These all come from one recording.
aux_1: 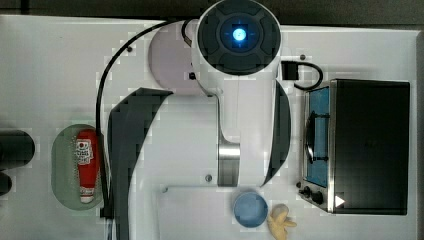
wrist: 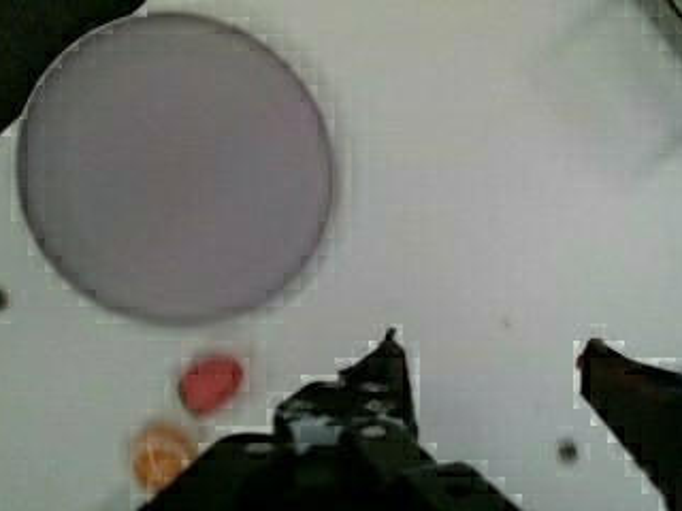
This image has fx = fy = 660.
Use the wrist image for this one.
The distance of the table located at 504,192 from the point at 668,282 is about 14.9 centimeters.
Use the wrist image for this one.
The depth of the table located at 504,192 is 52.6 centimeters.
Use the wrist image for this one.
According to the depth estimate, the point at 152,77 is 50.6 centimeters from the camera.
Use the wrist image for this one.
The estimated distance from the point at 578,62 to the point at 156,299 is 38.8 centimeters.
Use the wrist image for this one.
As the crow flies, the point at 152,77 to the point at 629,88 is 37.7 centimeters.
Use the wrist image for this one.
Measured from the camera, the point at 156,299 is 52.8 centimeters away.
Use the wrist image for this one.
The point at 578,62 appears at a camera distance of 52.4 centimeters.
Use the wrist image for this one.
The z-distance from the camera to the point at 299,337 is 53.7 centimeters.
